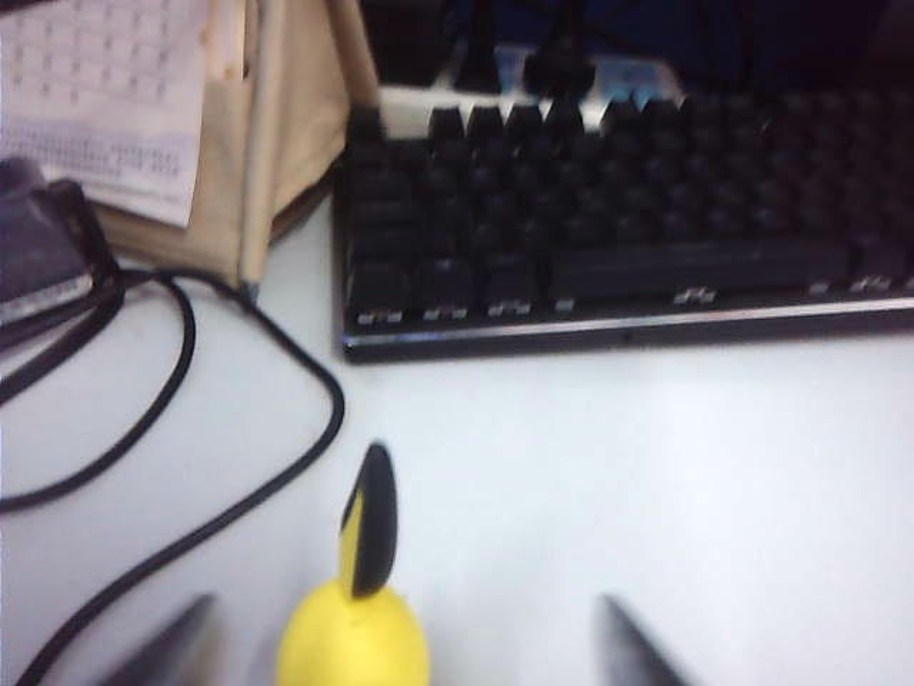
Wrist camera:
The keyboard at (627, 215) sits 196mm from the gripper's fingertips.
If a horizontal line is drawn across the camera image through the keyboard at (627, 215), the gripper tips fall below it.
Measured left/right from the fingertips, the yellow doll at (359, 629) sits 11mm to the left.
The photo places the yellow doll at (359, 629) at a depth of 119mm.
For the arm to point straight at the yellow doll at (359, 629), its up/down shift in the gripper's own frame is 24mm down.
